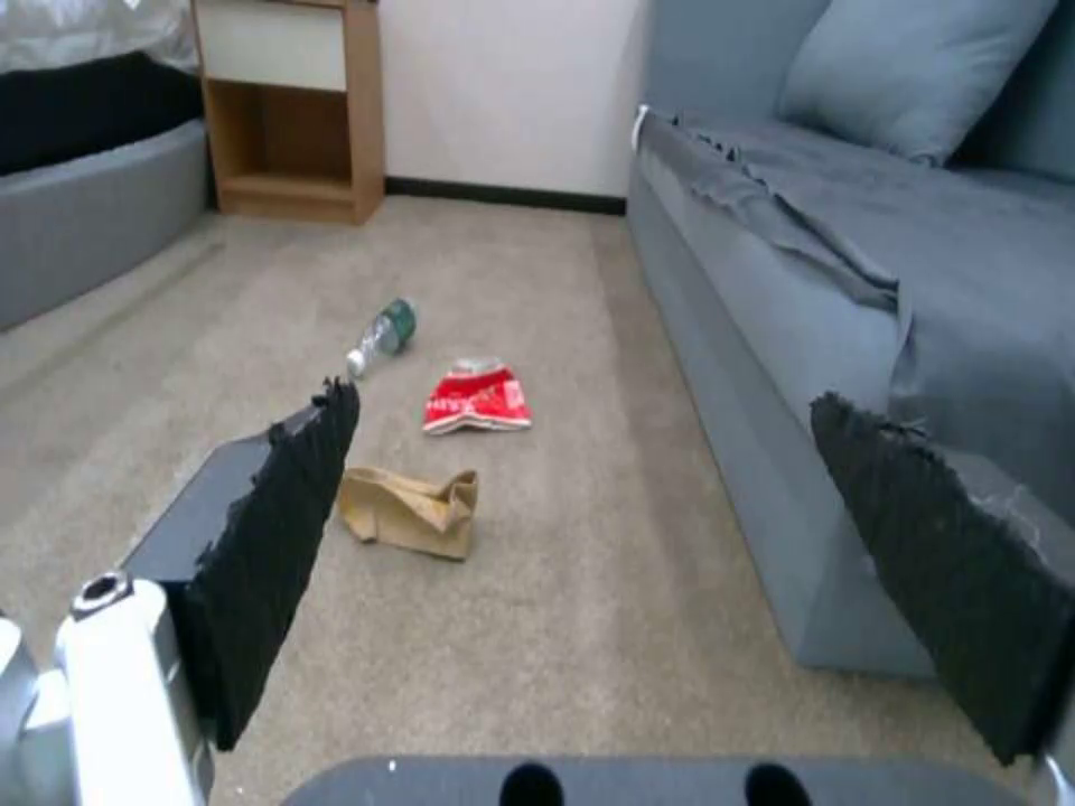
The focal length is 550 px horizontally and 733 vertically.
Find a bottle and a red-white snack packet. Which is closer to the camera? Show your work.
Bottle: at (386, 337), depth ≈ 97.8 cm
Red-white snack packet: at (479, 393), depth ≈ 87.5 cm
Comparison: 87.5 < 97.8
Closer to the camera: red-white snack packet
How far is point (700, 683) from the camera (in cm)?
56.0
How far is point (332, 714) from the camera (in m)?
0.500
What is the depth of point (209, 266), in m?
1.249
